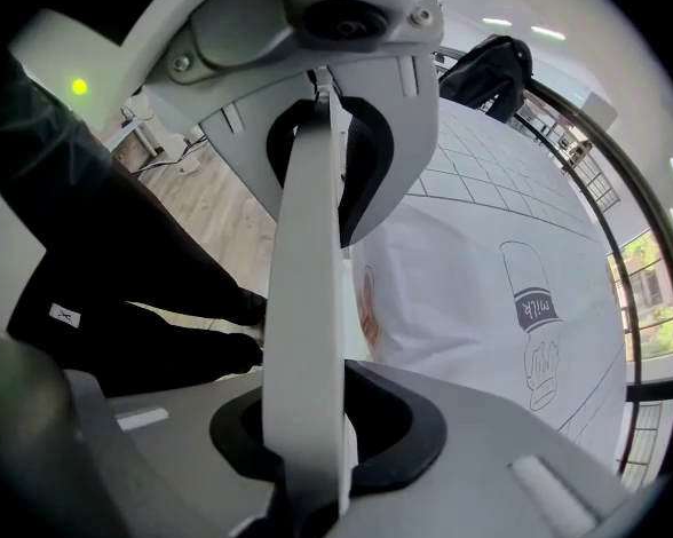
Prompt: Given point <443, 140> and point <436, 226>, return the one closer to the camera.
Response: point <436, 226>

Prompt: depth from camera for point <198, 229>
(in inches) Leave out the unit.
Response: 40.7

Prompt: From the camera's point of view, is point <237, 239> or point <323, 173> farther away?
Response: point <237, 239>

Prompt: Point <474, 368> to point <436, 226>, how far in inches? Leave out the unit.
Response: 5.0

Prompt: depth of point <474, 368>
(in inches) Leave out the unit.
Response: 4.1

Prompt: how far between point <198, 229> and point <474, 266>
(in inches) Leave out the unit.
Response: 57.8

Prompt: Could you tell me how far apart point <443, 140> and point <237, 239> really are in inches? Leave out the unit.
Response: 44.3

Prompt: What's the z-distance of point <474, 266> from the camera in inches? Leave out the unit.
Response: 5.4

